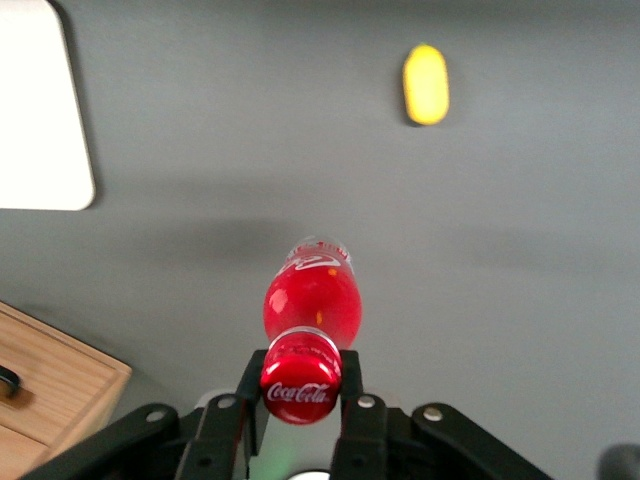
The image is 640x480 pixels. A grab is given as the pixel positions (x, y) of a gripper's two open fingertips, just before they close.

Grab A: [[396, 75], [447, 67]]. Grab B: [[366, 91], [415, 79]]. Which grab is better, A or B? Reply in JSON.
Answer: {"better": "A", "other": "finger_hits_object"}

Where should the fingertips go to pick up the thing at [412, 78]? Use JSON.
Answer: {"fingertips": [[394, 89], [449, 83]]}

